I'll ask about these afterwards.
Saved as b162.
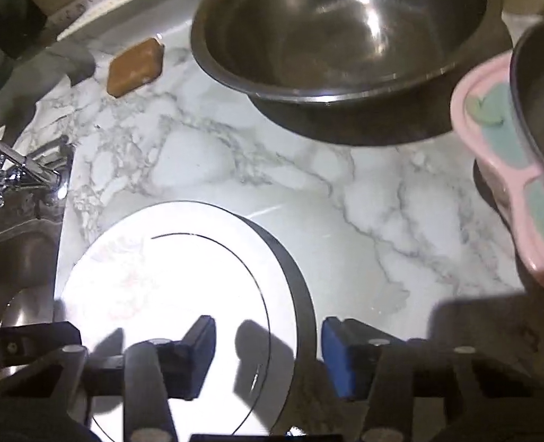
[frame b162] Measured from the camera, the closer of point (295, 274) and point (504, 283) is point (504, 283).
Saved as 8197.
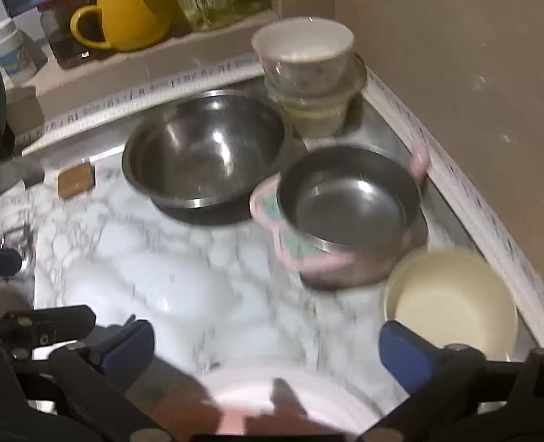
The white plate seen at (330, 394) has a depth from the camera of 25.9 cm.
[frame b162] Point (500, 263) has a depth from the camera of 16.0 cm.
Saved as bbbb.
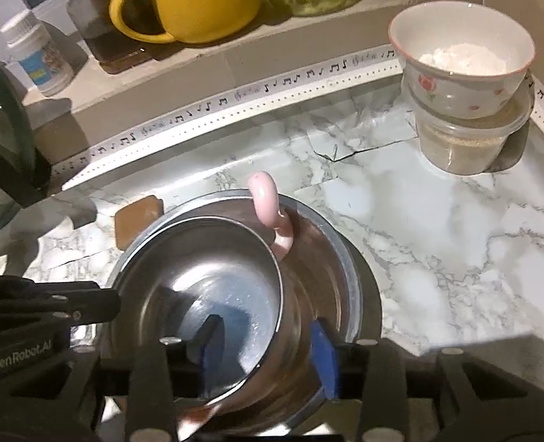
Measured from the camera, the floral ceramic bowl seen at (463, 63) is 27.4 cm away.
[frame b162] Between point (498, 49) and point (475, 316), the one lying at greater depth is point (498, 49).
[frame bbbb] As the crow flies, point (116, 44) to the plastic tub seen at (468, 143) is 30.2 cm.
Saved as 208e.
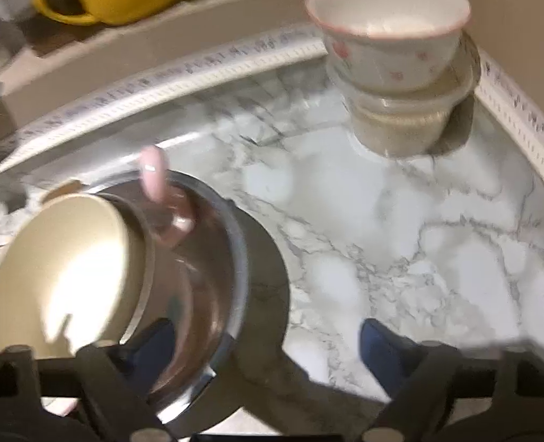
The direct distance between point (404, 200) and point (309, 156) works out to 8.7 cm.
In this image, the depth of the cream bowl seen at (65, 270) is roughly 16.6 cm.
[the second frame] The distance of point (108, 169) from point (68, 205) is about 7.0 cm.
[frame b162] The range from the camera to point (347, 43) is 24.3 cm.
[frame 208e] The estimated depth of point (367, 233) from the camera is 26.8 cm.
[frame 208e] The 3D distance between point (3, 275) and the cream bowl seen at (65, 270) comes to 3.5 cm.
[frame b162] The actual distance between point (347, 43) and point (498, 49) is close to 10.2 cm.
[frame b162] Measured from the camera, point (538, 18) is 20.6 cm away.
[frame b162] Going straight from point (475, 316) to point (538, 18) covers 21.9 cm.
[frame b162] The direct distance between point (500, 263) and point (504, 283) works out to 1.0 cm.
